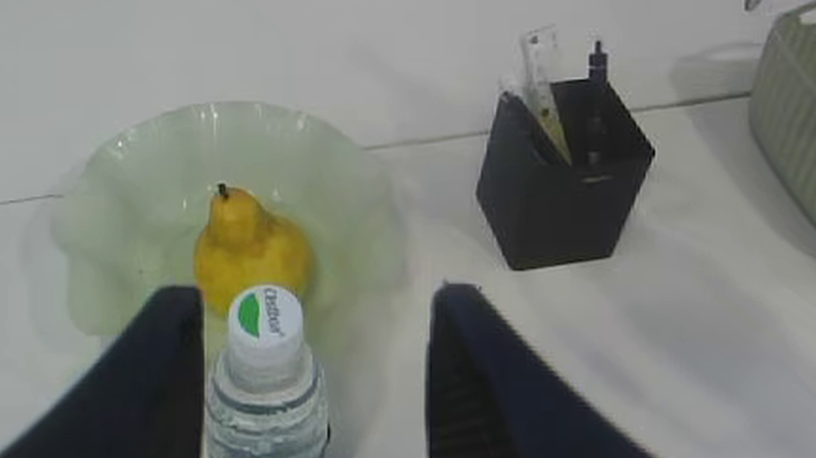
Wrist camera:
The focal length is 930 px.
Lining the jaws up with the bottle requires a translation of 18 mm left and 185 mm down.
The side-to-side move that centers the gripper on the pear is 34 mm left.
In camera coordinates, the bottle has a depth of 396 mm.
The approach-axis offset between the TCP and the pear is 380 mm.
